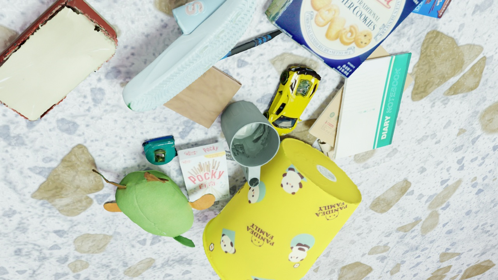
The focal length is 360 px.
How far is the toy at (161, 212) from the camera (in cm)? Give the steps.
Edge pixels: (92, 170), (193, 215)
Real span ≈ 20.8 cm
Span in pixels = √((193 - 92)² + (215 - 170)²) = 111 px
Depth = focal length · real span / span in pixels = 360 · 20.8 / 111 = 67.5 cm
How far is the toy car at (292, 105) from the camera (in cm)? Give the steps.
Edge pixels: (314, 70), (279, 134)
Real span ≈ 13.5 cm
Span in pixels = √((314 - 279)² + (134 - 70)²) = 73 px
Depth = focal length · real span / span in pixels = 360 · 13.5 / 73 = 66.6 cm
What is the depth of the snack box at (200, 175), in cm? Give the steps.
Edge pixels: (206, 144), (217, 201)
Real span ≈ 11.2 cm
Span in pixels = √((217 - 206)² + (201 - 144)²) = 58 px
Depth = focal length · real span / span in pixels = 360 · 11.2 / 58 = 69.5 cm
